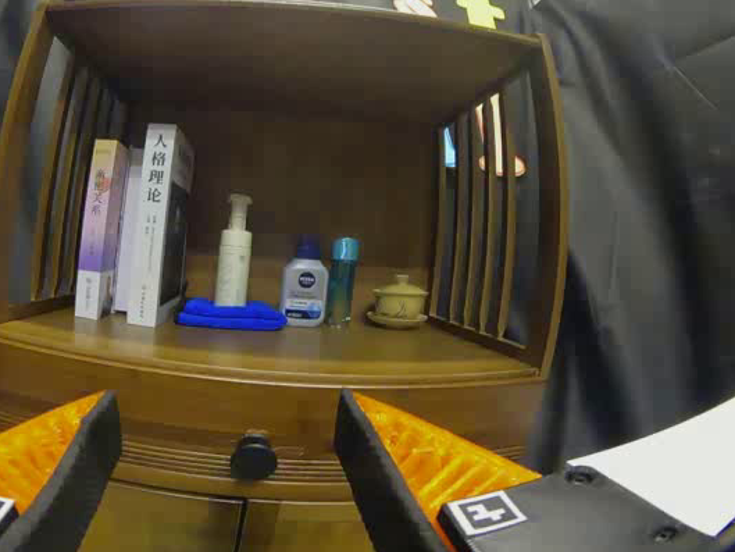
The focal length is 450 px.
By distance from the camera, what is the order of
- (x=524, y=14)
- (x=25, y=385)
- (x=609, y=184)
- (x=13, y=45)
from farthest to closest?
(x=524, y=14) > (x=609, y=184) > (x=13, y=45) > (x=25, y=385)

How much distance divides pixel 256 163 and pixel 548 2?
59.08 inches

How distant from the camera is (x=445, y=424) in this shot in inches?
15.80

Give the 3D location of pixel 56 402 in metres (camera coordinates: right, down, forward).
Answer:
(-0.259, 0.140, 0.318)

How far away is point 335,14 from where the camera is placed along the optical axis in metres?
0.373

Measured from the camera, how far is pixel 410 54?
464mm

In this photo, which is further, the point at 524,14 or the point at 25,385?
the point at 524,14

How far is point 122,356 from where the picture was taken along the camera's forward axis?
345mm

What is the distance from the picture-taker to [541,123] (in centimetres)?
43.5

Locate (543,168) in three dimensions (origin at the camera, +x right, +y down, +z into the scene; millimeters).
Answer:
(189, -116, 436)

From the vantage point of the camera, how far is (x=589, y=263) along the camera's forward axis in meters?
1.126

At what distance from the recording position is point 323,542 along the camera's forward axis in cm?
37.5

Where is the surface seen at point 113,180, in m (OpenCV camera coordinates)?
(-0.285, -0.122, 0.447)

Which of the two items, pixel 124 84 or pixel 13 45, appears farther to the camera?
pixel 13 45

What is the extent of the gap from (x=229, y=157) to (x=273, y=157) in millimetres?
70

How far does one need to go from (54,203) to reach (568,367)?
1.239 m

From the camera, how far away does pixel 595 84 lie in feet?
4.037

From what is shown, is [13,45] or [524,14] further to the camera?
[524,14]

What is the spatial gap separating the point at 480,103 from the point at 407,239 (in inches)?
11.16

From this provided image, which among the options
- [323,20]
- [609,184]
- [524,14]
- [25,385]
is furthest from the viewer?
[524,14]

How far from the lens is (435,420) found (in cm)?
39.9

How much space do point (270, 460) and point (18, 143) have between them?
393 mm

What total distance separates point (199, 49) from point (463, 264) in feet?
1.602
